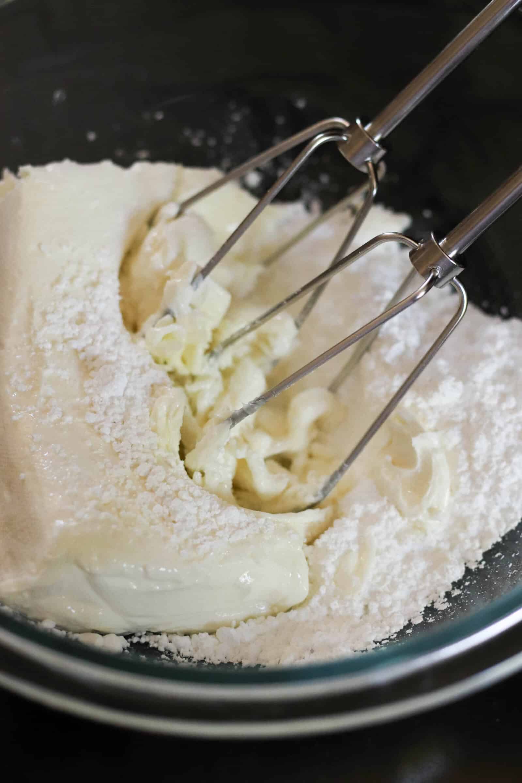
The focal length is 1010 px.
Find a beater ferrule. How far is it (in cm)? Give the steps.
Pixel: (434, 261)
Edge pixels: (415, 247), (455, 276)
Size in pixels = √((455 − 415)² + (276 − 247)²) = 49 px
True size ≈ 1.2 cm
Depth = focal length × true size ÷ size in pixels = 1010 × 1.2 ÷ 49 = 24.7 cm
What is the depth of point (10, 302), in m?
0.27
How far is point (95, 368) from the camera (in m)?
0.26
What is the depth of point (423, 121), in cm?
32.7
